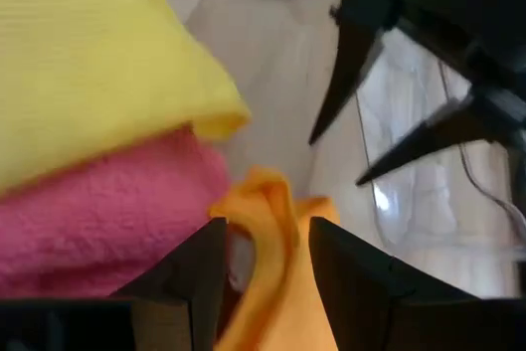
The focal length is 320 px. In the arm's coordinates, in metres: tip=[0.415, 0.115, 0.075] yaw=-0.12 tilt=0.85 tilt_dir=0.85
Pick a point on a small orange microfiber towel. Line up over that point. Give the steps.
Small orange microfiber towel: pixel (278, 217)
Going straight down, the gripper lands at: (257, 232)
Gap right in the image ≈ 0.009 m
Gap up in the image ≈ 0.006 m
Image right, in the arm's axes = (cos(yaw), sin(yaw)) = (cos(-0.12), sin(-0.12)) = (0.993, -0.120)
Image up, in the arm's axes = (-sin(yaw), cos(yaw)) = (0.120, 0.993)
Move = gap right × image right + gap up × image up = 0.009 × (0.993, -0.120) + 0.006 × (0.120, 0.993) = (0.010, 0.005) m
Goal = tip + move = (0.415, 0.115) + (0.010, 0.005) = (0.425, 0.120) m
Distance to move = √(0.010² + 0.005²) = 0.011 m
Lined up to begin with (within 0.02 m)? 0.011 < 0.02, so yes
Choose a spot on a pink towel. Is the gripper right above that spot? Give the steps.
Pink towel: pixel (64, 240)
Going straight down, the gripper lands at: (257, 232)
Gap right in the image ≈ -0.062 m
Gap up in the image ≈ -0.007 m
Image right, in the arm's axes = (cos(yaw), sin(yaw)) = (cos(-0.12), sin(-0.12)) = (0.993, -0.120)
Image up, in the arm's axes = (-sin(yaw), cos(yaw)) = (0.120, 0.993)
Move = gap right × image right + gap up × image up = -0.062 × (0.993, -0.120) + (-0.007) × (0.120, 0.993) = (-0.062, 0.000) m
Goal = tip + move = (0.415, 0.115) + (-0.062, 0.000) = (0.353, 0.115) m
Distance to move = √((-0.062)² + 0.000²) = 0.062 m
Lined up (within 0.02 m)? 0.062 ≥ 0.02, so no
